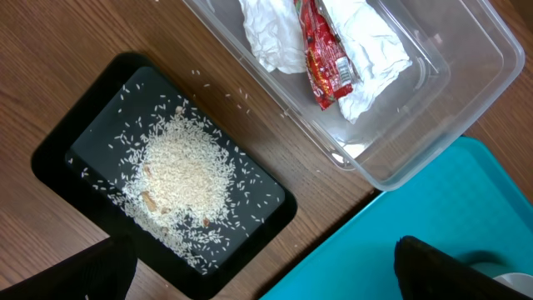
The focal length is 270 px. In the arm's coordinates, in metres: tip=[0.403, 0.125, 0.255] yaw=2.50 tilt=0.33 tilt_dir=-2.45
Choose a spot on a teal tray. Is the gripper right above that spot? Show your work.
Teal tray: pixel (460, 207)
Going straight down, the gripper lands at: (250, 148)
Gap right in the picture ≈ 0.298 m
Gap up in the picture ≈ -0.083 m
Picture right, in the arm's axes = (cos(yaw), sin(yaw)) = (cos(2.50), sin(2.50)) = (-0.801, 0.598)
Picture up, in the arm's axes = (-sin(yaw), cos(yaw)) = (-0.598, -0.801)
Move = gap right × picture right + gap up × picture up = 0.298 × (-0.801, 0.598) + (-0.083) × (-0.598, -0.801) = (-0.189, 0.245) m
Goal = tip + move = (0.403, 0.125) + (-0.189, 0.245) = (0.214, 0.370) m
Length of the move = √((-0.189)² + 0.245²) = 0.309 m
Lined up (within 0.02 m)? 0.309 ≥ 0.02, so no
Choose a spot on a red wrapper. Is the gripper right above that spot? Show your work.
Red wrapper: pixel (330, 71)
Going straight down, the gripper lands at: (250, 148)
Gap right in the picture ≈ 0.092 m
Gap up in the picture ≈ 0.096 m
Picture right, in the arm's axes = (cos(yaw), sin(yaw)) = (cos(2.50), sin(2.50)) = (-0.801, 0.598)
Picture up, in the arm's axes = (-sin(yaw), cos(yaw)) = (-0.598, -0.801)
Move = gap right × picture right + gap up × picture up = 0.092 × (-0.801, 0.598) + 0.096 × (-0.598, -0.801) = (-0.131, -0.022) m
Goal = tip + move = (0.403, 0.125) + (-0.131, -0.022) = (0.272, 0.103) m
Length of the move = √((-0.131)² + (-0.022)²) = 0.133 m
Lined up (within 0.02 m)? 0.133 ≥ 0.02, so no
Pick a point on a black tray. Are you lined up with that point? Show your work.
Black tray: pixel (72, 153)
Going straight down, the gripper lands at: (250, 148)
Gap right in the picture ≈ -0.227 m
Gap up in the picture ≈ -0.007 m
Picture right, in the arm's axes = (cos(yaw), sin(yaw)) = (cos(2.50), sin(2.50)) = (-0.801, 0.598)
Picture up, in the arm's axes = (-sin(yaw), cos(yaw)) = (-0.598, -0.801)
Move = gap right × picture right + gap up × picture up = -0.227 × (-0.801, 0.598) + (-0.007) × (-0.598, -0.801) = (0.186, -0.130) m
Goal = tip + move = (0.403, 0.125) + (0.186, -0.130) = (0.589, -0.005) m
Length of the move = √(0.186² + (-0.130)²) = 0.227 m
Lined up (within 0.02 m)? 0.227 ≥ 0.02, so no
